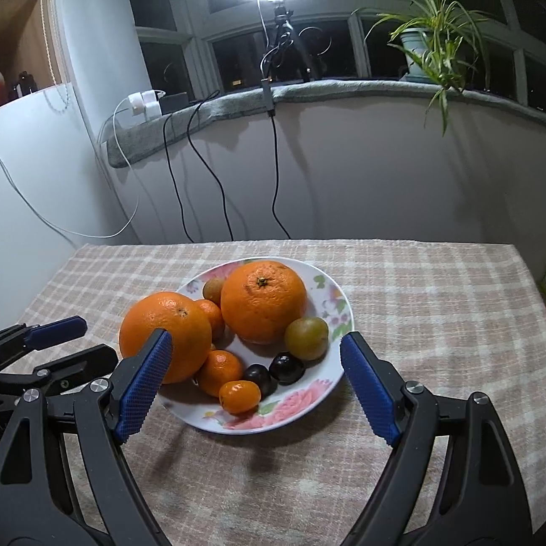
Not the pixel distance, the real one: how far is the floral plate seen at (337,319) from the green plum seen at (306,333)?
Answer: Looks like 36 mm.
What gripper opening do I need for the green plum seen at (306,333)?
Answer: Something like 33 mm.
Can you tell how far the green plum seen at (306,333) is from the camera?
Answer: It's 176 mm away.
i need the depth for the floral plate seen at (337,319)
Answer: Roughly 196 mm.
